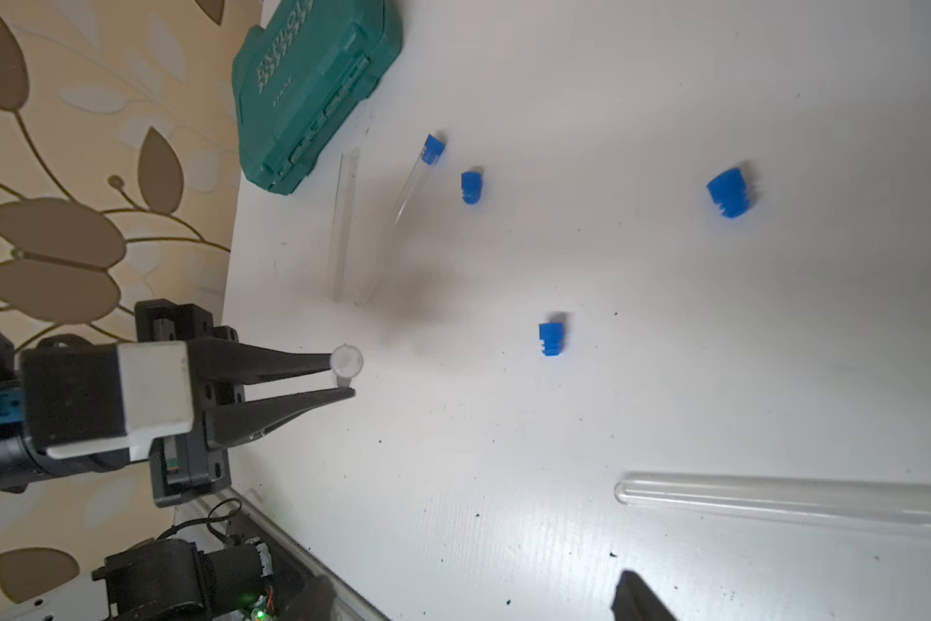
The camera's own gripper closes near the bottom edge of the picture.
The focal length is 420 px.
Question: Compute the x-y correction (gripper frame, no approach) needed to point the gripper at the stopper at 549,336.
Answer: right: 55 mm; down: 21 mm

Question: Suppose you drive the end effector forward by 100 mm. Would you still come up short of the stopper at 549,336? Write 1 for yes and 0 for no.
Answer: 1

